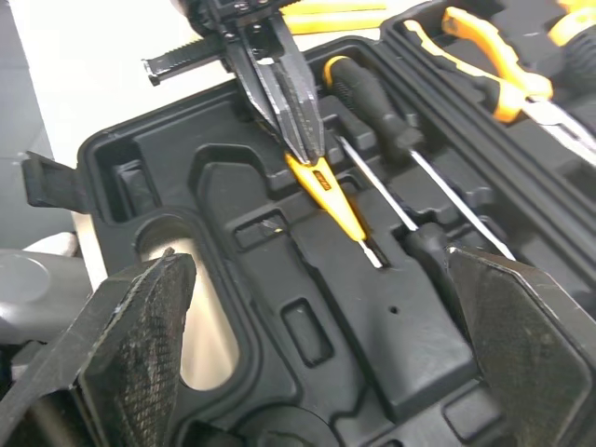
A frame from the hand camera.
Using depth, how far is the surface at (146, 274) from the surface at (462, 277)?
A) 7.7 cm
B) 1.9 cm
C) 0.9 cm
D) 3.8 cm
A)
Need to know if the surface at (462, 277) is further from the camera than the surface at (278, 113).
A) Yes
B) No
B)
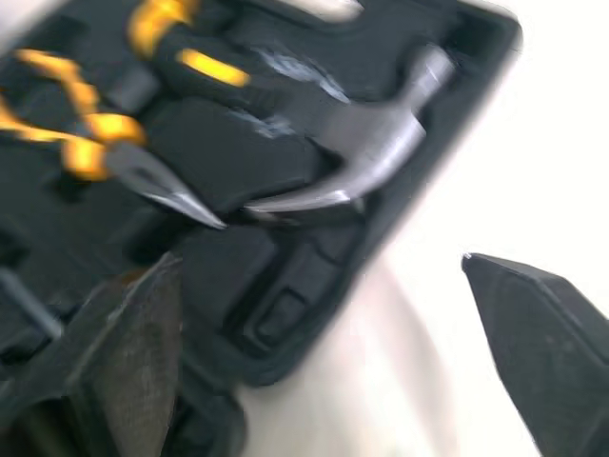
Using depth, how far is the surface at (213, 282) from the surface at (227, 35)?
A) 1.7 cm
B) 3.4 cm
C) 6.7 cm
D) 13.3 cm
D)
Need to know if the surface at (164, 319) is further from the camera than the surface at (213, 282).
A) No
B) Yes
A)
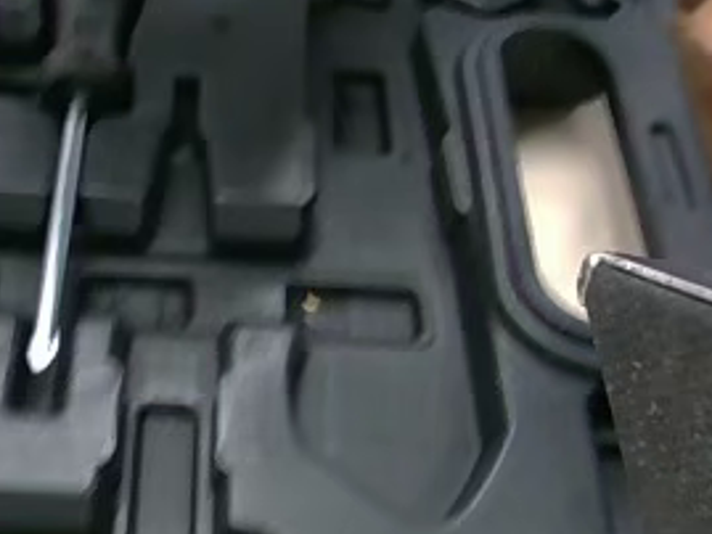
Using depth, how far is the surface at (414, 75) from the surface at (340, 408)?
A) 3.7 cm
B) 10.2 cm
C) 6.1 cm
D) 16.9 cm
B)
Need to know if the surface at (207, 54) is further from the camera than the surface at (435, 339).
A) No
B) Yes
B)
